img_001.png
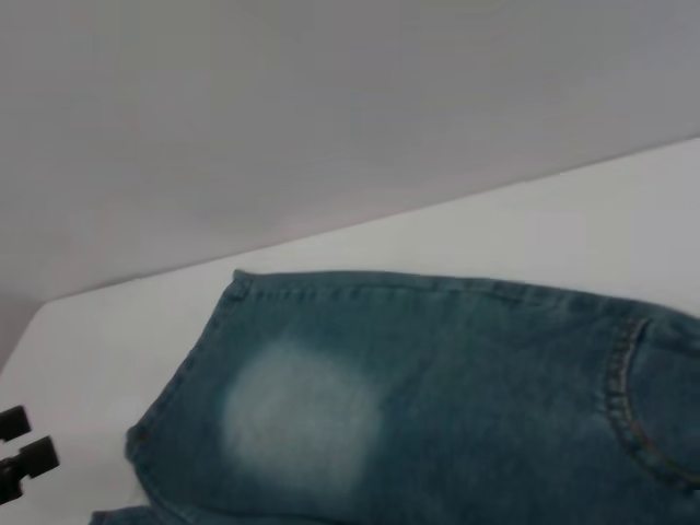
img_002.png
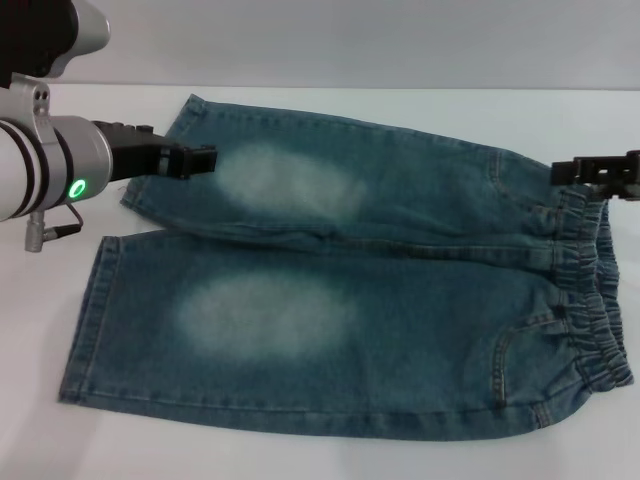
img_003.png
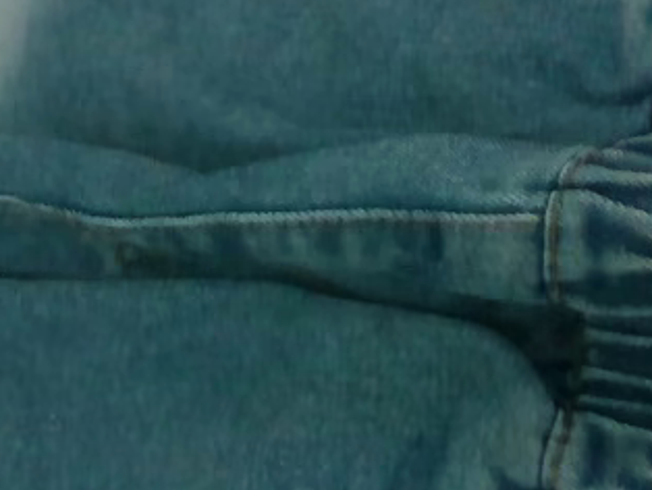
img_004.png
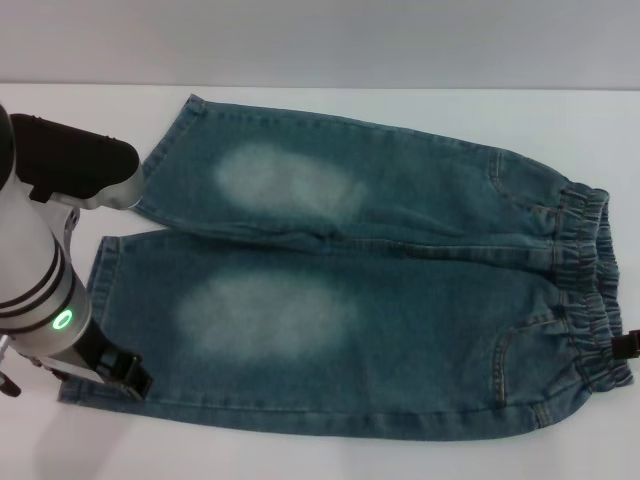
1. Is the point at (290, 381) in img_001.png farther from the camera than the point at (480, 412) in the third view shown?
Yes
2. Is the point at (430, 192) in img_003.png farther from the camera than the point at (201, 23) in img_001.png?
No
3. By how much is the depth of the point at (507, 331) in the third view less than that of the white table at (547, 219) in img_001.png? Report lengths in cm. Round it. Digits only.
16
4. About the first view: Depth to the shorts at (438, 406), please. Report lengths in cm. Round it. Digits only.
38
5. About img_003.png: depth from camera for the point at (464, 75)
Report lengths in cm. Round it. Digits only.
30
